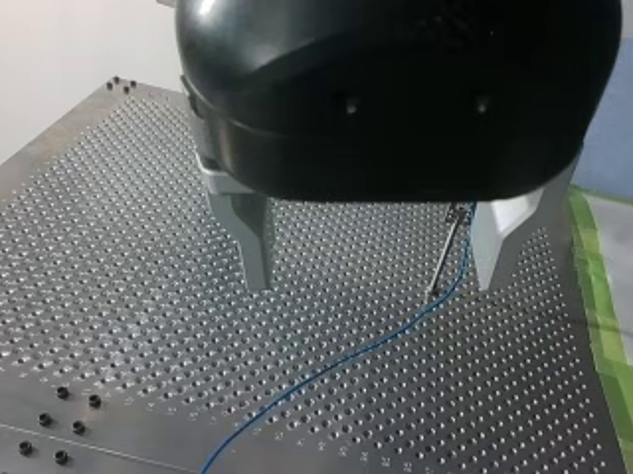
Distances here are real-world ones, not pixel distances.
The segment joining point x=448, y=305 and point x=351, y=318 has a length of 13.1 cm.
Point x=537, y=324 sits 72.8 cm from the camera.
The segment joining point x=372, y=334 and the slim post at x=442, y=259 has a length of 13.6 cm.
The distance from the camera to the slim post at x=442, y=259 is 72.7 cm.
The distance from the camera to point x=351, y=318 comes out to 68.4 cm.
The estimated distance from point x=491, y=395 to point x=537, y=324 is 14.9 cm.
In the depth comparison of point x=491, y=395 and point x=448, y=305, the closer one is point x=491, y=395.
